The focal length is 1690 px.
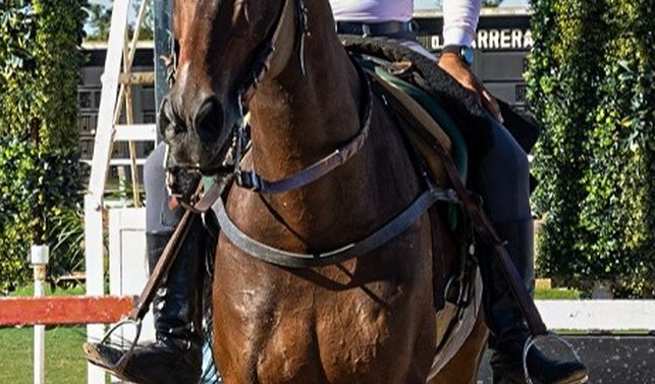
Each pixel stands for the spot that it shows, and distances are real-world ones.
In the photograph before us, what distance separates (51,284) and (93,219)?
11.7 ft

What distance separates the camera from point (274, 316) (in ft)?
14.0

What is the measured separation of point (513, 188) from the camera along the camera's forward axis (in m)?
5.14

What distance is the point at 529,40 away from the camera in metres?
20.7

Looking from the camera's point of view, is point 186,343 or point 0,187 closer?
point 186,343

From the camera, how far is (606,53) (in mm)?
10696

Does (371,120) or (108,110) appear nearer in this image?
(371,120)

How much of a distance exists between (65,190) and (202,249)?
6311mm

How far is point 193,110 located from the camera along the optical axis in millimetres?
3519

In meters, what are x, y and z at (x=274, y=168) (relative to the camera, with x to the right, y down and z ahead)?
(-0.13, -0.06, 4.22)

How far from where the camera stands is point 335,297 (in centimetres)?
427

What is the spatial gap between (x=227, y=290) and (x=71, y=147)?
6.69m

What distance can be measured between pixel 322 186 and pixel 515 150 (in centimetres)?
111

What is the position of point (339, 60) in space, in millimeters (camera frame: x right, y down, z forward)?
(31, -336, 4313)

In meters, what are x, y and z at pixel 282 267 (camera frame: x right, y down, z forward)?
(-0.11, 0.19, 4.27)

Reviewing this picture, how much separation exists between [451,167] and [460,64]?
467mm

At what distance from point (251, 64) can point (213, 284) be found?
95cm

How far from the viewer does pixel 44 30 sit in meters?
10.5

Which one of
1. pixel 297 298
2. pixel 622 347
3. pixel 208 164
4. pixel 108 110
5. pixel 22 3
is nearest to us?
pixel 208 164

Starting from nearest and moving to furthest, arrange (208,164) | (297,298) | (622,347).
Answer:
(208,164) → (297,298) → (622,347)

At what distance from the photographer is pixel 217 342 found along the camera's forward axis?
14.6 ft

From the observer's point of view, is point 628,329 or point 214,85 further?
point 628,329

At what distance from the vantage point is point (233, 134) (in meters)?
3.64
